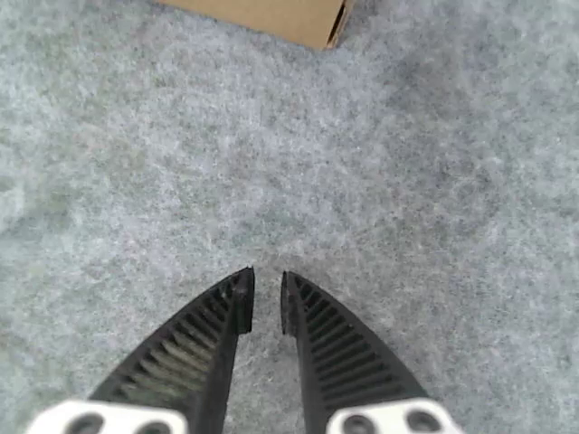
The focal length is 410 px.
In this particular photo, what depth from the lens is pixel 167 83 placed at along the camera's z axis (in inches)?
5.56

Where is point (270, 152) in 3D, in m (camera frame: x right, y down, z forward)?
(-0.010, -0.023, 0.142)

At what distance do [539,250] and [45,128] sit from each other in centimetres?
17.7

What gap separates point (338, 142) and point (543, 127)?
0.077m

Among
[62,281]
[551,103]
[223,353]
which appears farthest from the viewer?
[551,103]

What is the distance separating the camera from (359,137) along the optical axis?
14.5 cm

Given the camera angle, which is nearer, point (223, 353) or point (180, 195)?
point (223, 353)

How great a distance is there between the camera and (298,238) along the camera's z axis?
0.459ft

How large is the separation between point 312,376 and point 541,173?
0.386 feet

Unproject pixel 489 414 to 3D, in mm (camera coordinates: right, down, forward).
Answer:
(67, 68, 142)

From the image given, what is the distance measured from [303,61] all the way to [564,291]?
4.95 inches

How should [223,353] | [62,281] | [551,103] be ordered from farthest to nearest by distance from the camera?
[551,103], [62,281], [223,353]

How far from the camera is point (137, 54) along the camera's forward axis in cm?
14.1

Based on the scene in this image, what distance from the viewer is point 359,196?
0.470ft

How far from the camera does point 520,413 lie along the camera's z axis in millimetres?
143

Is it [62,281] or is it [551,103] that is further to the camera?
[551,103]

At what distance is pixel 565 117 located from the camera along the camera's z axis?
15.4 cm

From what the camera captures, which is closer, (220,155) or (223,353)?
(223,353)

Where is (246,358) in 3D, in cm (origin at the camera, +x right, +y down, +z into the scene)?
(-1.7, 4.7, 13.5)

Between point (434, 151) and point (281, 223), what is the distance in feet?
0.200

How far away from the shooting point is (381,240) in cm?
14.3

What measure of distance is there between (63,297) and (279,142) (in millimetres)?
87

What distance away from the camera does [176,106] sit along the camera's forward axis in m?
0.141
